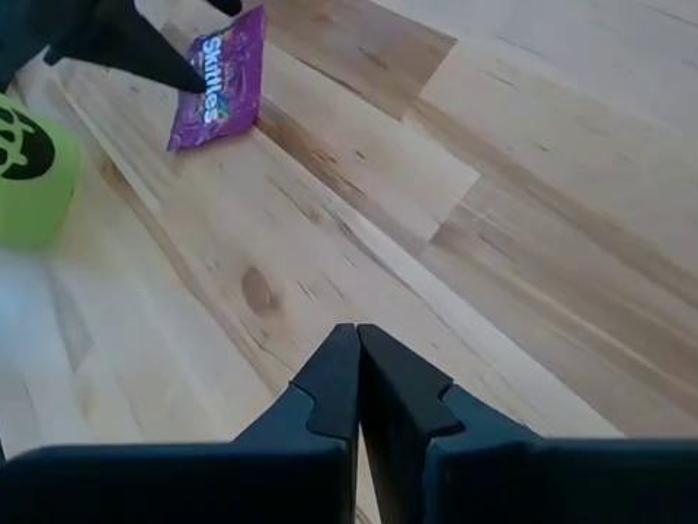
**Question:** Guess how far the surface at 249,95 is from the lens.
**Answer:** 27.7 cm

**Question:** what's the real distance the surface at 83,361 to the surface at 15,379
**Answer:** 9.4 cm

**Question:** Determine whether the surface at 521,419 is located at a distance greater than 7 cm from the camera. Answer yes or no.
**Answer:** yes

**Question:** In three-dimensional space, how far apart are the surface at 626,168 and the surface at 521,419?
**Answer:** 9.5 cm

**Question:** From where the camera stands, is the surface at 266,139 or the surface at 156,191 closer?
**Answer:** the surface at 266,139

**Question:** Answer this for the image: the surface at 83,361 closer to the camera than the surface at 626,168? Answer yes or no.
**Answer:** no

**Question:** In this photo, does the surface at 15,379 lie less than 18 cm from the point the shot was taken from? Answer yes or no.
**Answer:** no

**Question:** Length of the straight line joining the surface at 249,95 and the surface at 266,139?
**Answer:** 3.5 cm

